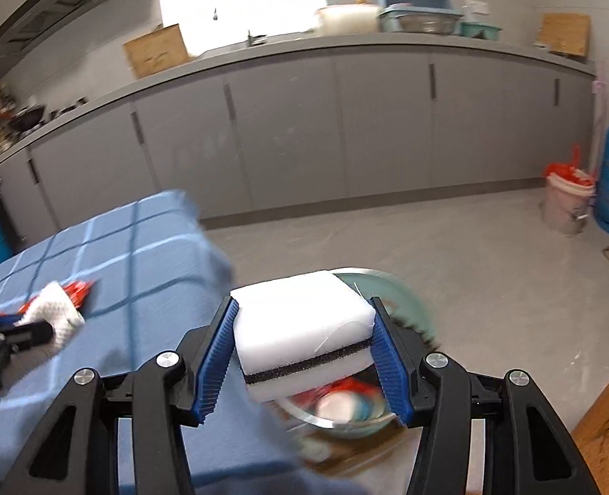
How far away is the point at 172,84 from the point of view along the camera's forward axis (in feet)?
3.205

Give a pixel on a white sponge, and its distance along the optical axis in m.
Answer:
[299,313], 0.115 m

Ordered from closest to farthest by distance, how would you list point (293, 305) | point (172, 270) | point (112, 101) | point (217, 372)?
1. point (217, 372)
2. point (293, 305)
3. point (172, 270)
4. point (112, 101)

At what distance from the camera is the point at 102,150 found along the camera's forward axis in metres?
1.106

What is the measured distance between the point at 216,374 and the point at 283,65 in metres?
1.148

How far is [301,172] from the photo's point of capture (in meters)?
1.237

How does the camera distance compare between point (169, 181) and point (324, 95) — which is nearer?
point (324, 95)

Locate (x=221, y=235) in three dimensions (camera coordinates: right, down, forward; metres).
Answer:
(-0.387, -0.056, 1.347)

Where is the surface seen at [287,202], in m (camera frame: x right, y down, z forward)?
(-0.077, -0.202, 1.319)

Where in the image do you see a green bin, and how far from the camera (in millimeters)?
(404,299), 383 millimeters

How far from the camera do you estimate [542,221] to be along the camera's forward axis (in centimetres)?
106.0

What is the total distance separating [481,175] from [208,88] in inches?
51.77

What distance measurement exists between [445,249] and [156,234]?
3.268ft

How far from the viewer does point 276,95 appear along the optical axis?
1.038 metres

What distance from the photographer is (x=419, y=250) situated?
106.8 cm

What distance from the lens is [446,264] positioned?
98.0 centimetres

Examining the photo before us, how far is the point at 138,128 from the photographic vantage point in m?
1.070

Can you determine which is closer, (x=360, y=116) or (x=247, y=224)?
(x=360, y=116)

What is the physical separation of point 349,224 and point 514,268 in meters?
0.722
